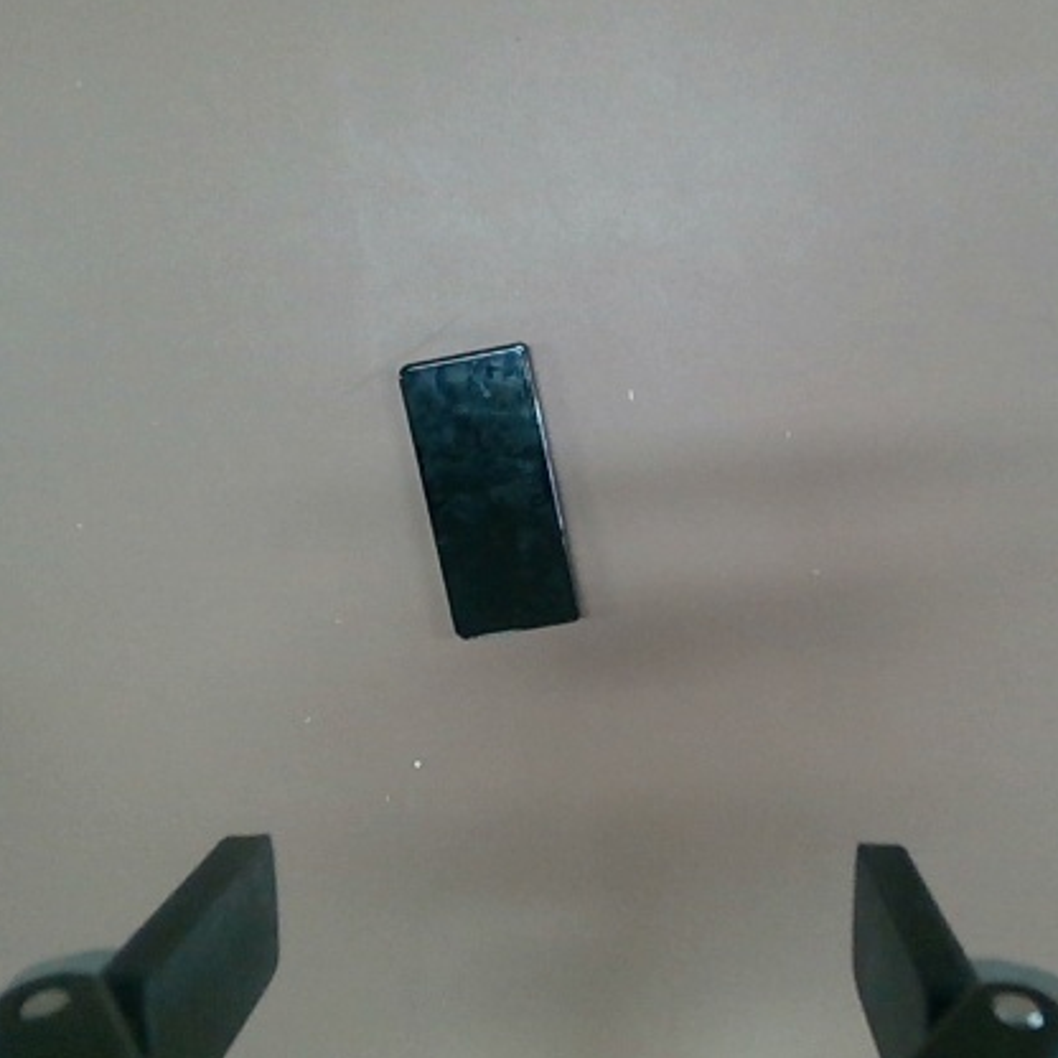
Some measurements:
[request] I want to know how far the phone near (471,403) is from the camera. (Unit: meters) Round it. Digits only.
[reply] 0.53
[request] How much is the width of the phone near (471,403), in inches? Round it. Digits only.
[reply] 3
